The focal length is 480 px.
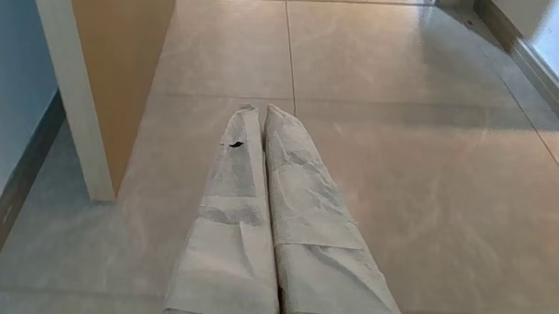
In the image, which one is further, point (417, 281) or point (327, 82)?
point (327, 82)

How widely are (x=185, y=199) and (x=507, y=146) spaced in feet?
2.622

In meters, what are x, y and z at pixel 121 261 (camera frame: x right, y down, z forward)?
(-0.303, 0.200, 0.883)

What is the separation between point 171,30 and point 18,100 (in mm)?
697

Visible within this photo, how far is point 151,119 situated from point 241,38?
1.593 ft

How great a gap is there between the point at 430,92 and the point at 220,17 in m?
0.723

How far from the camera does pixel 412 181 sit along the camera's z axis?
1.124m

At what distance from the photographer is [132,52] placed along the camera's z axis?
1.059 meters

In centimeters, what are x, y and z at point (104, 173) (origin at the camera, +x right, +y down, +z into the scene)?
(-34.9, 3.3, 91.3)

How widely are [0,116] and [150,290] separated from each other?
0.444m

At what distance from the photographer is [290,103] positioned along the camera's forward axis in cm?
128.7

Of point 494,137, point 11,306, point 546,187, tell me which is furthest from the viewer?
point 494,137

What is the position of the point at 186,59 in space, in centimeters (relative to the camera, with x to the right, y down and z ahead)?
(-28.6, -29.6, 141.5)

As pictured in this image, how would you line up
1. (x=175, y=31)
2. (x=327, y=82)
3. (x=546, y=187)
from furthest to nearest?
(x=175, y=31) → (x=327, y=82) → (x=546, y=187)

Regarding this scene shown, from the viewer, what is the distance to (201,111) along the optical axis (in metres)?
1.237

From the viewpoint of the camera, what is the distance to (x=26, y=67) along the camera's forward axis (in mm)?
956

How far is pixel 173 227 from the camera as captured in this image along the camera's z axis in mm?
955

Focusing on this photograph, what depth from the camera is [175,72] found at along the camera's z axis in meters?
1.358

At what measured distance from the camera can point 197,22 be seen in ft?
5.217

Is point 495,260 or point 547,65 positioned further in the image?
point 547,65

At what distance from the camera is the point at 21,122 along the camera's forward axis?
3.139 feet

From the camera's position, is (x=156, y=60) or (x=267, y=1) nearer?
(x=156, y=60)

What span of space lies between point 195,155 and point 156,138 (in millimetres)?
113
